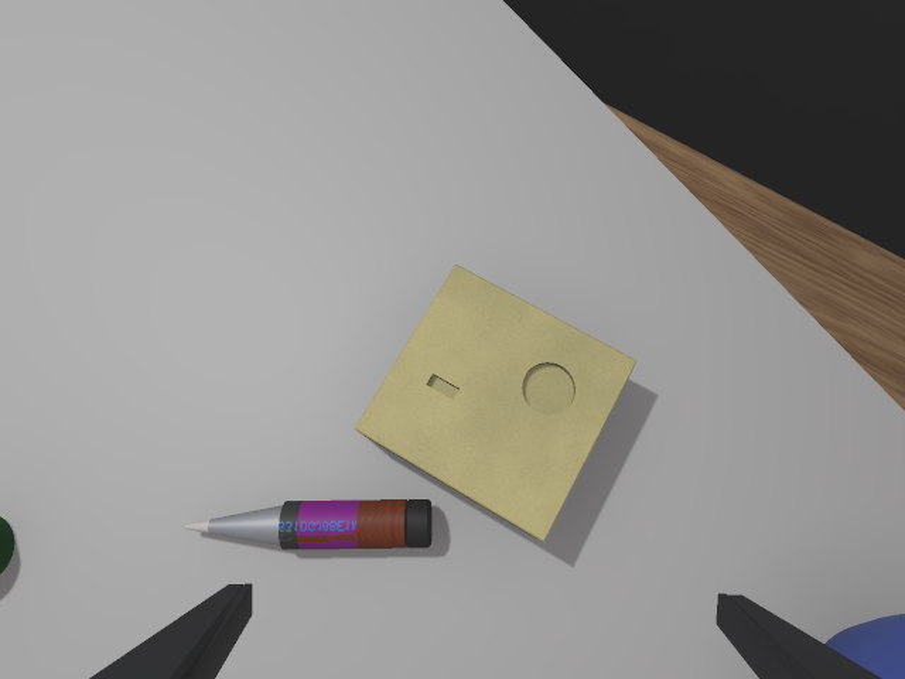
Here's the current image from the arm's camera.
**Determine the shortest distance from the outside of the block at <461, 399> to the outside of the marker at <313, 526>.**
0.8 centimeters

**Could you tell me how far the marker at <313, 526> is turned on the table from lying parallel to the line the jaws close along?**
2°

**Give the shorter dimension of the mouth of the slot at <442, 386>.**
0.5 centimeters

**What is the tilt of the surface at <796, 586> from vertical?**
90°

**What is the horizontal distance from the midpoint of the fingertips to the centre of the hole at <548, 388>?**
6.7 centimeters

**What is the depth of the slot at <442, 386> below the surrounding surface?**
0.3 centimeters

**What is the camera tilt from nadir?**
15°

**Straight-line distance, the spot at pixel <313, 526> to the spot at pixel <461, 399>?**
7.2 centimeters

